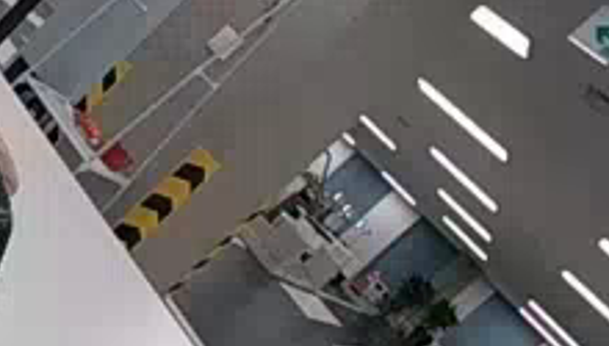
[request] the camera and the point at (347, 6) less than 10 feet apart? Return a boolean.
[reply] True
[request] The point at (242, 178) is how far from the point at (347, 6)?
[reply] 2.9 feet
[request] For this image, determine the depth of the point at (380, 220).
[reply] 32.3 feet
